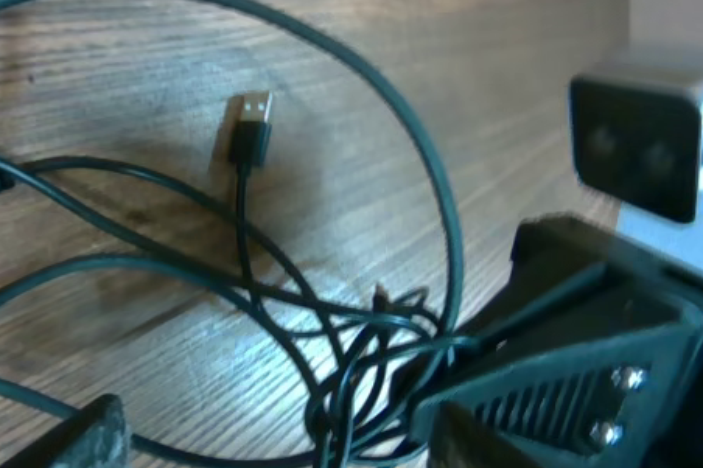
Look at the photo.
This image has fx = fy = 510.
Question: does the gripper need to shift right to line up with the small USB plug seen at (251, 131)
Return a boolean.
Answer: False

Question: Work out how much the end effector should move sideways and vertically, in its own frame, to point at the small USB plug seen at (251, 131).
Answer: Left: 0.5 inches / up: 1.0 inches.

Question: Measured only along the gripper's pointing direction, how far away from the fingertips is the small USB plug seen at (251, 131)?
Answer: 4.8 inches.

